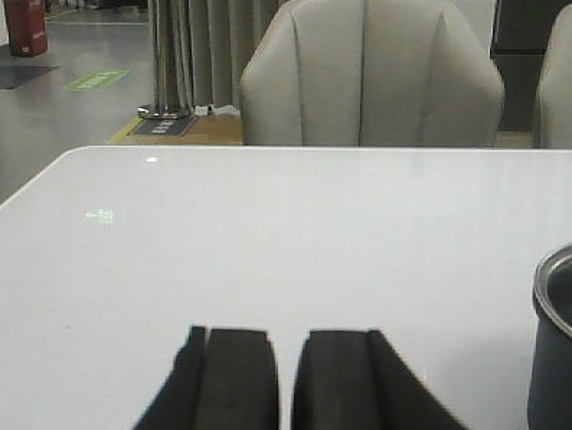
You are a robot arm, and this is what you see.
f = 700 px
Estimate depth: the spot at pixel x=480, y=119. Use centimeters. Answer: approximately 128.8 centimeters
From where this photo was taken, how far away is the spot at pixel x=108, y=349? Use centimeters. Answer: approximately 48.3 centimeters
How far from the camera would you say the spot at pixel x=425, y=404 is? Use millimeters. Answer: approximately 91 millimeters
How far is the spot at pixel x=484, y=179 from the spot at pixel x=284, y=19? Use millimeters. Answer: approximately 679 millimeters
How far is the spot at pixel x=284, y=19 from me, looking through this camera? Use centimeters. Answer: approximately 135.3 centimeters
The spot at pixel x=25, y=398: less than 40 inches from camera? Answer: yes
